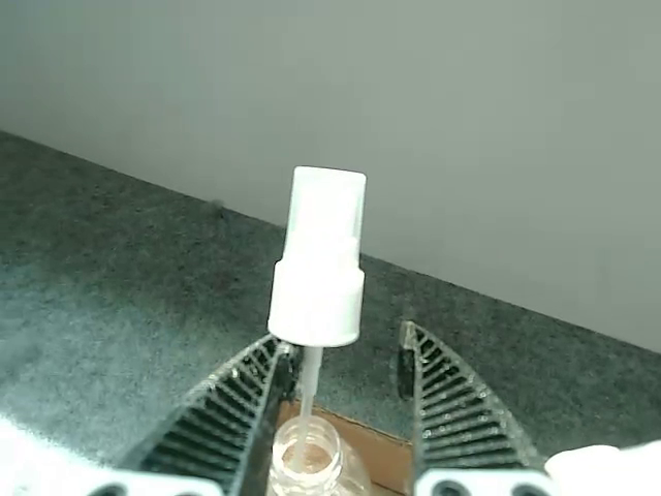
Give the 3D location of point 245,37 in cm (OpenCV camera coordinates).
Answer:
(-5.3, -11.5, 25.5)

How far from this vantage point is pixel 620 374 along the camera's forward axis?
0.916 ft

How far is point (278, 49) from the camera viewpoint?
0.827ft

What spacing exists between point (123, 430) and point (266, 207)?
17.0cm

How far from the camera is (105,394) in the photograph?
0.789ft

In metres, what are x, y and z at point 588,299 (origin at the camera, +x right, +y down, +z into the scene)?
(0.151, 0.031, 0.288)

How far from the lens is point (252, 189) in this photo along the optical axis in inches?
13.06

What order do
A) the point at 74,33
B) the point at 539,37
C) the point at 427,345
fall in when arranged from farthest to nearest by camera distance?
1. the point at 74,33
2. the point at 539,37
3. the point at 427,345

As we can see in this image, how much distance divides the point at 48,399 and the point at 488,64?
27.1cm

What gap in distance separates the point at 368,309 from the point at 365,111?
12.1cm

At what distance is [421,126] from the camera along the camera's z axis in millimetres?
252

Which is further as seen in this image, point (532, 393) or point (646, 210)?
point (532, 393)

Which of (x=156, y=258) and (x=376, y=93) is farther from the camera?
(x=156, y=258)

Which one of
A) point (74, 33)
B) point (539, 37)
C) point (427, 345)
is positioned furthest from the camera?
point (74, 33)

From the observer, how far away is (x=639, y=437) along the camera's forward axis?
9.91 inches

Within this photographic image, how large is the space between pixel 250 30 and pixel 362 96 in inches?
2.72

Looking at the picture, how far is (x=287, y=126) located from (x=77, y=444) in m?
0.201

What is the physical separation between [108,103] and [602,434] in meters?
0.373

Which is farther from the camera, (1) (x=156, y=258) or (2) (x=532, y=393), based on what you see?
(1) (x=156, y=258)

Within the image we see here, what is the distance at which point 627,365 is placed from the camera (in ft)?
0.934

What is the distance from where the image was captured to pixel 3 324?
0.263 meters

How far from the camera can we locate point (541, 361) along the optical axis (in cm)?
28.1

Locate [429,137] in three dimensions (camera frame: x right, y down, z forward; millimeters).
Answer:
(47, -60, 254)
